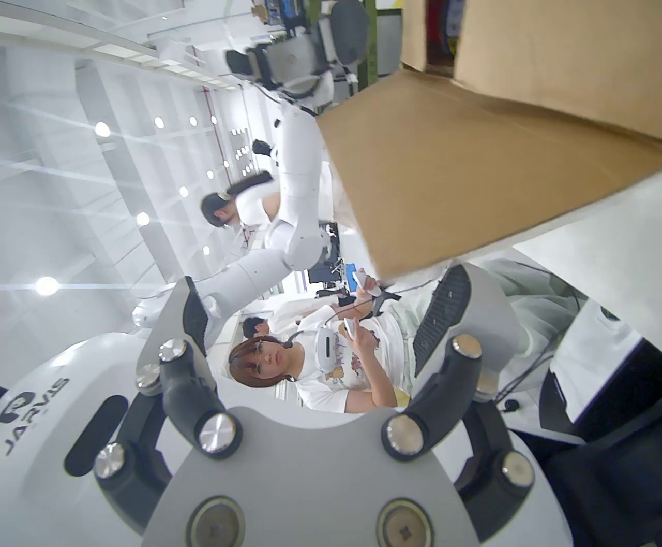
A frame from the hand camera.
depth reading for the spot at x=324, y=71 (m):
0.27
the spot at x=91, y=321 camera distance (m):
4.09
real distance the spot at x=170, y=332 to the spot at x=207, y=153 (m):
7.63
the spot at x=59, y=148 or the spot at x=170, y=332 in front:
spot at x=170, y=332
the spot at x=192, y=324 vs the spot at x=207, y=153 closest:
spot at x=192, y=324
